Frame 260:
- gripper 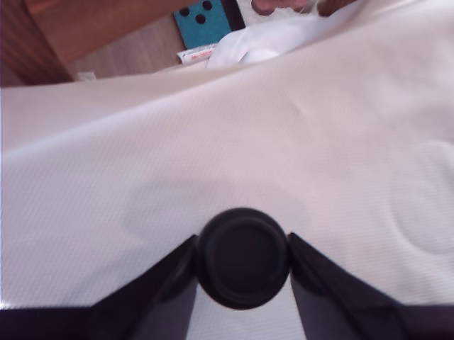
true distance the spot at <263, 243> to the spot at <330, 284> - 2.9 cm
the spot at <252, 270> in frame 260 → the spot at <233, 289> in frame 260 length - 0.9 cm
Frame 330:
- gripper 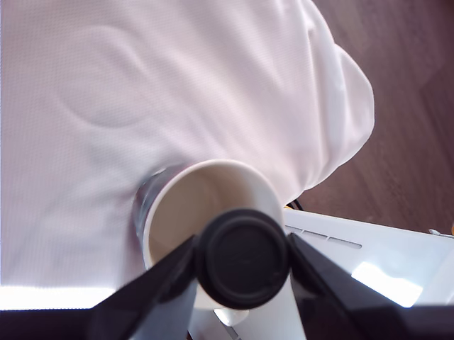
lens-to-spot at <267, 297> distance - 10.9 cm
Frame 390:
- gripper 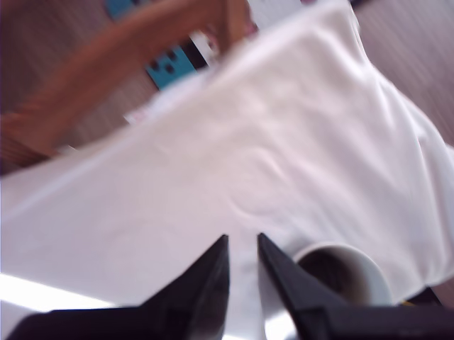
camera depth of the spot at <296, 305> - 7.8 cm
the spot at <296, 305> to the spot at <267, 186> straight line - 22.6 cm
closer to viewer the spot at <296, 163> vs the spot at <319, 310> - The spot at <319, 310>
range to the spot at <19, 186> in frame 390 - 28.1 cm
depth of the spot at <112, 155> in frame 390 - 29.0 cm
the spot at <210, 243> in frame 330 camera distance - 11.0 cm
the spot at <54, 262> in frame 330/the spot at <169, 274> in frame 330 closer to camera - The spot at <169, 274> in frame 330
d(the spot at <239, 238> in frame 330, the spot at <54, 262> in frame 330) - 16.1 cm
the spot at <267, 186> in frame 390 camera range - 30.3 cm
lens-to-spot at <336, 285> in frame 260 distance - 8.7 cm
